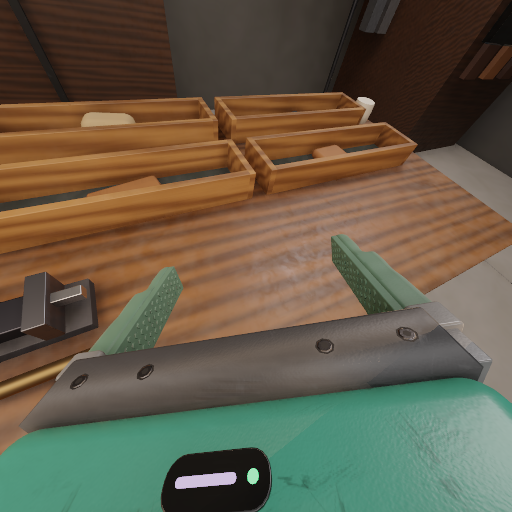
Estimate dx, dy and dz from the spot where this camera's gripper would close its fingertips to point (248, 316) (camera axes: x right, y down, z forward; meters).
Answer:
(-0.014, 0.123, 0.299)

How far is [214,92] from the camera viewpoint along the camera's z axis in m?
2.579

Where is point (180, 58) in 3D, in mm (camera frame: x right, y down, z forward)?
(-782, -2045, 2205)

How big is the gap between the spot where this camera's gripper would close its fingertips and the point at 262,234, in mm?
437

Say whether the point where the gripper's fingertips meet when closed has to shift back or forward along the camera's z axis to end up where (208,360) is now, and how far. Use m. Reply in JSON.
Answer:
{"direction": "back", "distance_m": 0.093}

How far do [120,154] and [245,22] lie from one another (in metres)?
2.726

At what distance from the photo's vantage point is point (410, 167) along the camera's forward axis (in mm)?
905

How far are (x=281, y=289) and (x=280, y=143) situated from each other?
1.735 ft

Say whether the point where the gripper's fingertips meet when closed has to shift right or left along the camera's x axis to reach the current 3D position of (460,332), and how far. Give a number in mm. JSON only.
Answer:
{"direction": "right", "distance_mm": 65}

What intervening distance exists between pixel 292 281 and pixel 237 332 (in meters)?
0.177

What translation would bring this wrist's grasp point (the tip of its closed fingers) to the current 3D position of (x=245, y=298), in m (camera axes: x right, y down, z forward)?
(-0.021, 0.089, 0.321)

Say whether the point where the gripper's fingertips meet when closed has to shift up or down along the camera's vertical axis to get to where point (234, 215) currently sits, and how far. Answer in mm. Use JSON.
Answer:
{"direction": "up", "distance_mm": 121}

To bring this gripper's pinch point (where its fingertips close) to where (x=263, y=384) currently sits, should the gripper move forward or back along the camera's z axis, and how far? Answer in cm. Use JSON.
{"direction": "back", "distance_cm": 10.2}

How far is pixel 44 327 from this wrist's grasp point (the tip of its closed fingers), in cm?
38.4

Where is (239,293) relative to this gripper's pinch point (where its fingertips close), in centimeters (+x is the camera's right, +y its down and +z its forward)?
(-3.5, 7.9, 32.6)

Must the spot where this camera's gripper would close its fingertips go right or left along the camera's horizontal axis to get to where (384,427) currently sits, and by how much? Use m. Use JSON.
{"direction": "right", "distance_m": 0.025}

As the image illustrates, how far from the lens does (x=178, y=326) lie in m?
0.421

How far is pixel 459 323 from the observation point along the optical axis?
6.6cm

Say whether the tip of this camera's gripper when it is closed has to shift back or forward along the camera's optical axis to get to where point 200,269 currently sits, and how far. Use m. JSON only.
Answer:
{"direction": "forward", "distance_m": 0.346}

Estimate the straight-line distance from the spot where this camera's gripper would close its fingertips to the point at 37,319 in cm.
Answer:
38.5
